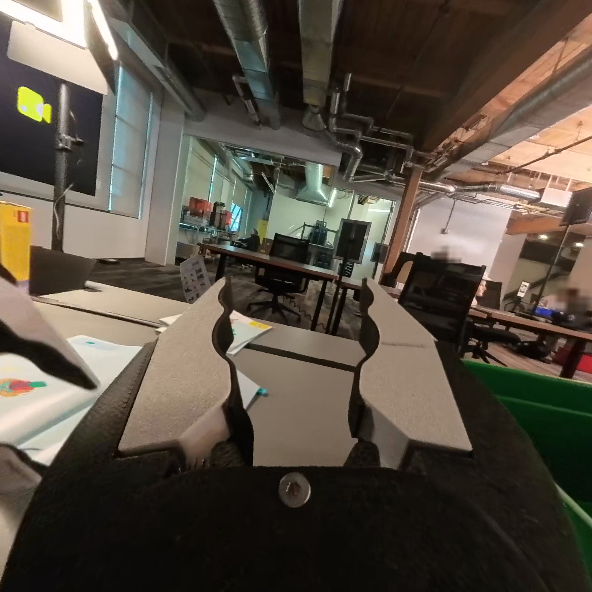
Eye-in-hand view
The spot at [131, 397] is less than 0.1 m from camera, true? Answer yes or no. Yes.
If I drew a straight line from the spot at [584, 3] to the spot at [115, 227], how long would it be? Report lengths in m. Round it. Estimated: 5.5 m.
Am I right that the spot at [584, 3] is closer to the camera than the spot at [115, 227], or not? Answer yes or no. Yes.
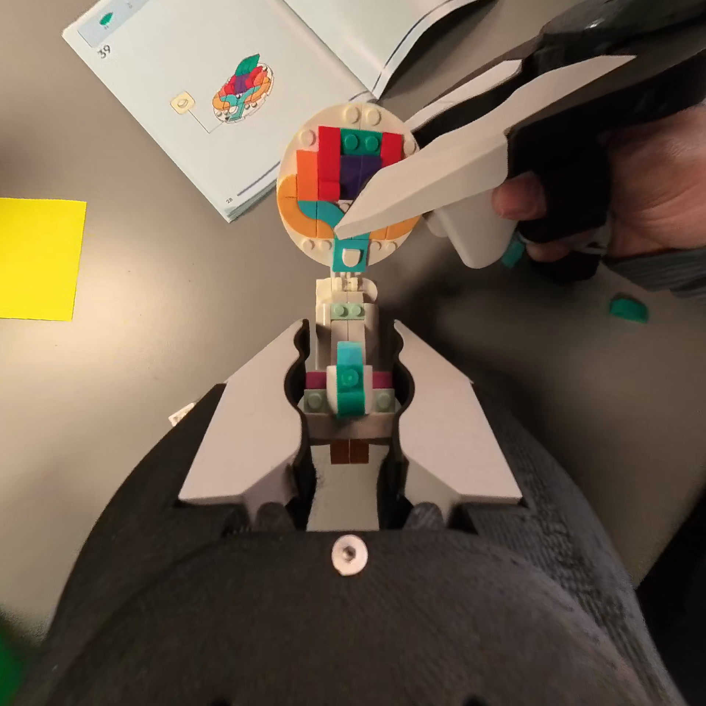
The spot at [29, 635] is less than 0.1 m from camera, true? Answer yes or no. No.
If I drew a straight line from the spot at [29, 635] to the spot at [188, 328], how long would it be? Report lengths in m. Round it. Estimated: 0.2 m.
